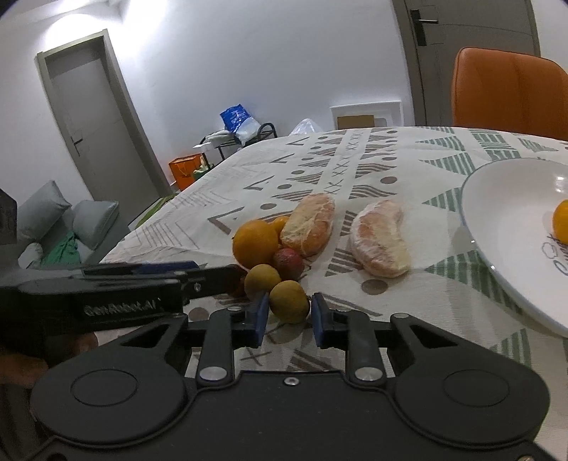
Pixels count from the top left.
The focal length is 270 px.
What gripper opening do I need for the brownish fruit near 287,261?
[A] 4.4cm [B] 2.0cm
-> B
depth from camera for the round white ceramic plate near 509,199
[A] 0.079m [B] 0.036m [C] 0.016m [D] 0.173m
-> D
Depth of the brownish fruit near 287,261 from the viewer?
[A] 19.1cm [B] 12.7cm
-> A
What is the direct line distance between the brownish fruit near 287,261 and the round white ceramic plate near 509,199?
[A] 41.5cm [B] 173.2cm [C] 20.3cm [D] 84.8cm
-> C
